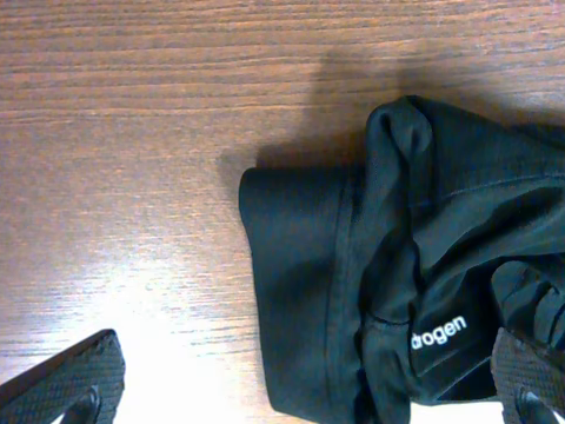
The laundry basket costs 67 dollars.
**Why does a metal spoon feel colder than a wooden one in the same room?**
Metal conducts heat away from your hand faster than wood does.

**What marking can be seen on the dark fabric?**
White printed letters reading "trogen"

**Would moving the gripper 4 centimetres in its pointing direction leave it still before the black T-shirt at (523, 212)?**
Yes

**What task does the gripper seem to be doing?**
Handling or folding a garment

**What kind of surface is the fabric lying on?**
A brown wood-grain surface

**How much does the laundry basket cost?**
67 dollars

**Left or right: which way must the jaws travel to line up with the black T-shirt at (523, 212)? Answer in a sentence.**
Compared with the jaws, the black T-shirt at (523, 212) is off to the right.

